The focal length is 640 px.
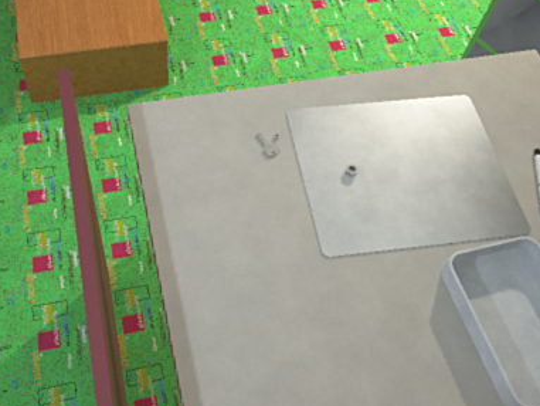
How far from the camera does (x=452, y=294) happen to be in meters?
1.069

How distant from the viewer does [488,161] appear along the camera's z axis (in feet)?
4.006

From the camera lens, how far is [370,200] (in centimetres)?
114.4

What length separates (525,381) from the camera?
40.08 inches

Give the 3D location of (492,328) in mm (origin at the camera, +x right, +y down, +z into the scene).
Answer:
(347, 194, 1053)

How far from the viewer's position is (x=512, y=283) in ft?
3.604

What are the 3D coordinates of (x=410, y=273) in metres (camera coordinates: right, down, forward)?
(0.229, 0.113, 1.086)

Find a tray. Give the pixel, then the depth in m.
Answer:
(526, 325), 1.064 m

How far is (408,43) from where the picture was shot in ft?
8.034

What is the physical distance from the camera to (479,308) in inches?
42.03

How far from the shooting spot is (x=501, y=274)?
1104 millimetres

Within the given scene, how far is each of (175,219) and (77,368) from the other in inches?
32.05
